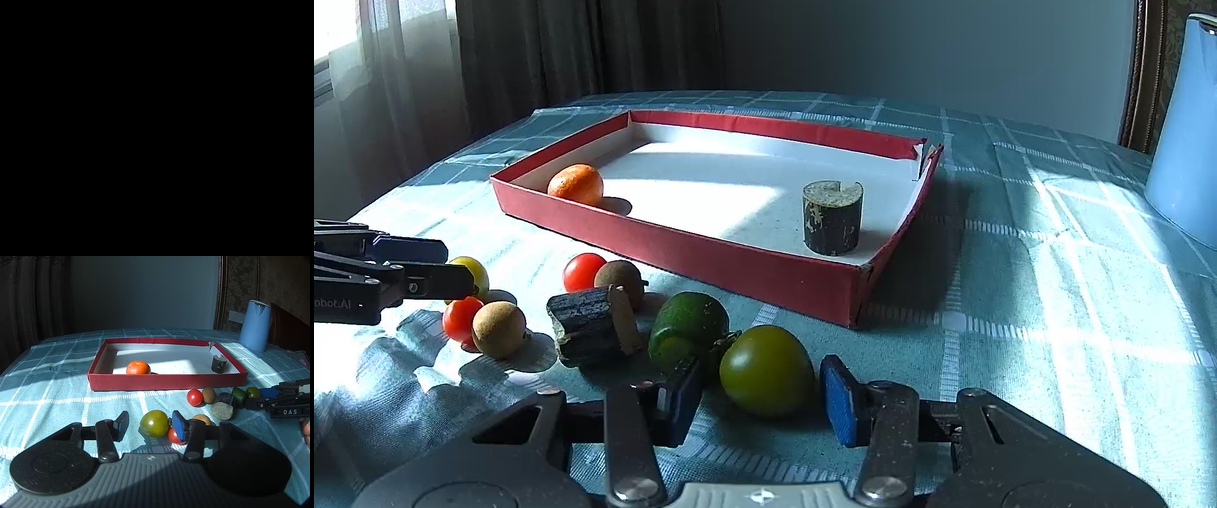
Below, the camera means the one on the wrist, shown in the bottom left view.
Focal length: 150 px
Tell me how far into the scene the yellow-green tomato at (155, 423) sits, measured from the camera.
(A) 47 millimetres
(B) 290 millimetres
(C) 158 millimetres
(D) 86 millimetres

C

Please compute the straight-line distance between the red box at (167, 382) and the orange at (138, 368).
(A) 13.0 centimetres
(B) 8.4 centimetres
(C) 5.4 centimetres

C

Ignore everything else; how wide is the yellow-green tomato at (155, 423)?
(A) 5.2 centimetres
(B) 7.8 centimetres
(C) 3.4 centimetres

C

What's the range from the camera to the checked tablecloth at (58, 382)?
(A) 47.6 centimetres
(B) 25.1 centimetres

B

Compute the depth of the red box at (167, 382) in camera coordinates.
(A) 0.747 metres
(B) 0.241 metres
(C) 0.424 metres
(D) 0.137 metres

B

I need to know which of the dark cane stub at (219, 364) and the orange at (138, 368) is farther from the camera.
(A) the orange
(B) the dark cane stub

B

